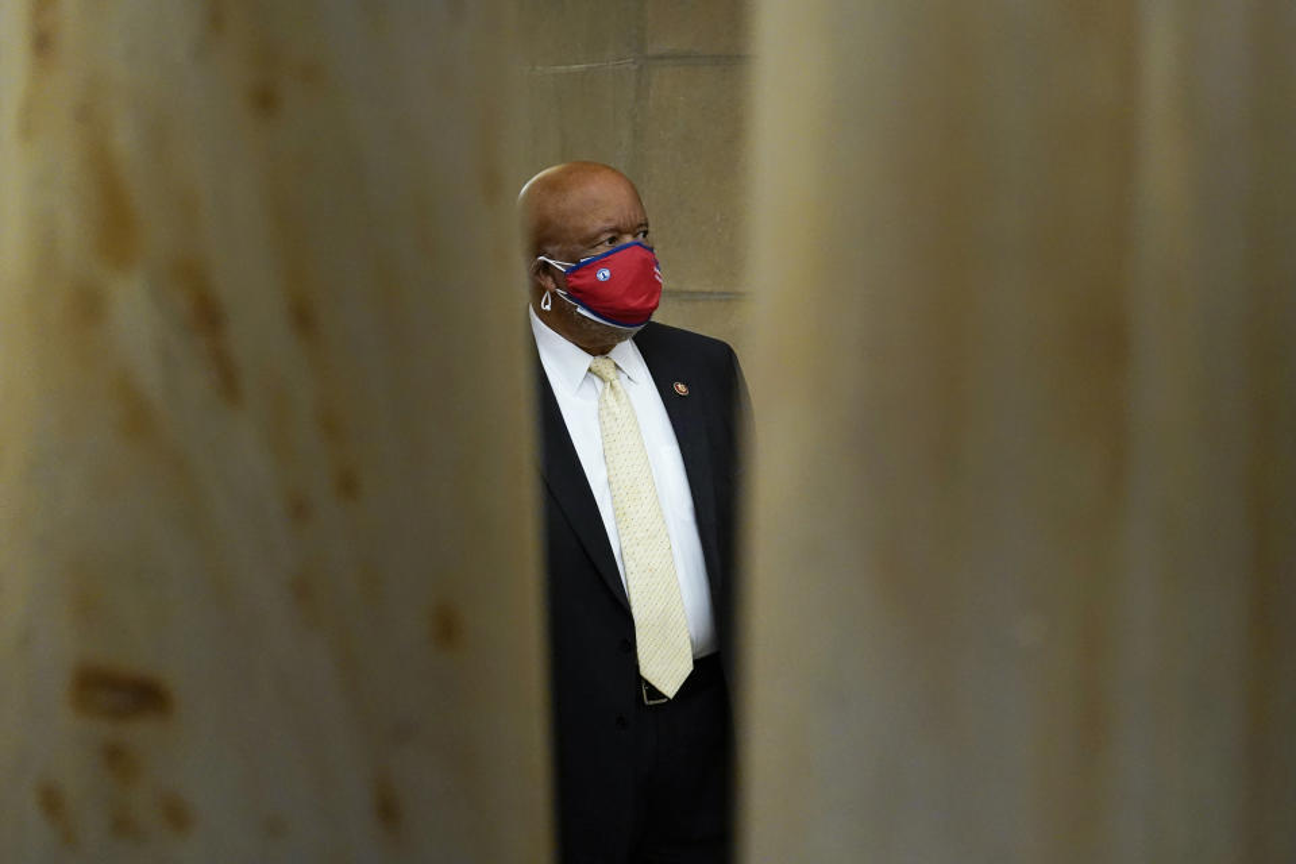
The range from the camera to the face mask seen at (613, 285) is 11.4ft.
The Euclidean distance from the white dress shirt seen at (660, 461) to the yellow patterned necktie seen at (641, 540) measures 0.5ft.
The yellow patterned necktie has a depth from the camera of 10.7ft.
